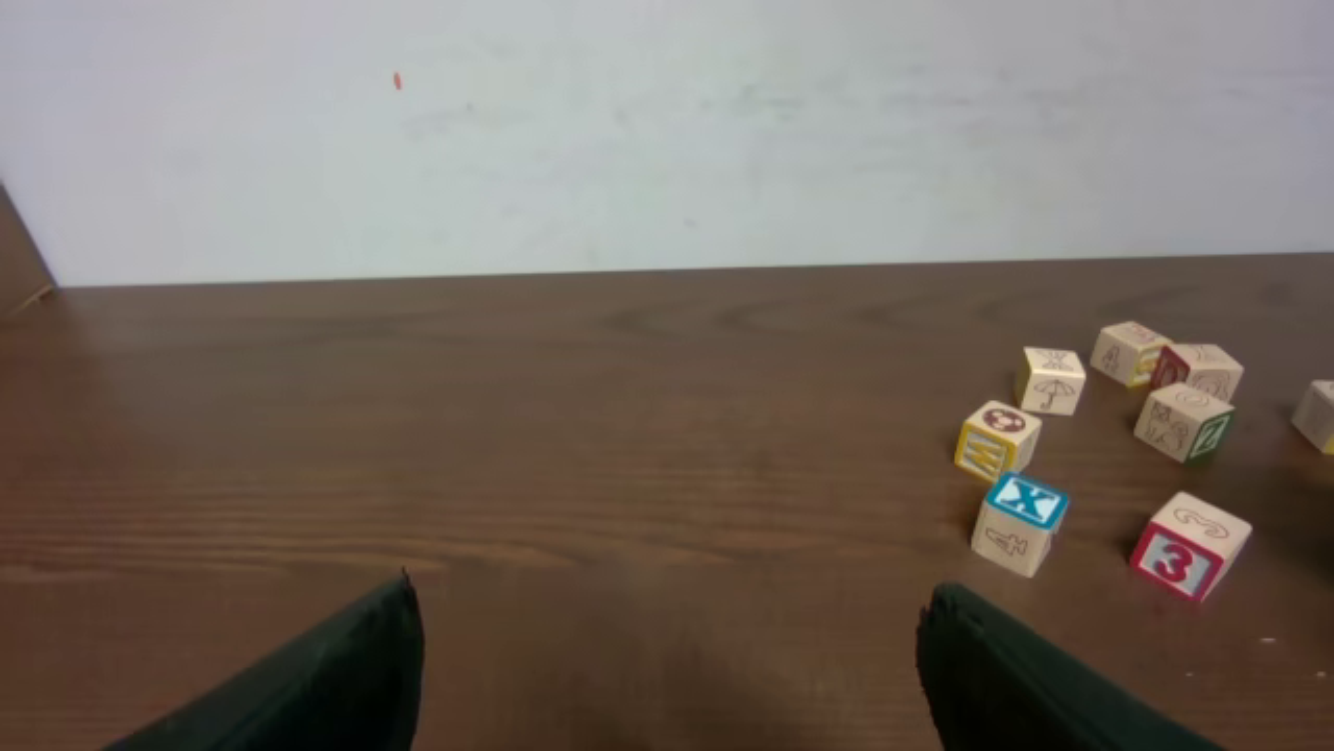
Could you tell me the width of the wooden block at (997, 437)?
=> 0.036m.
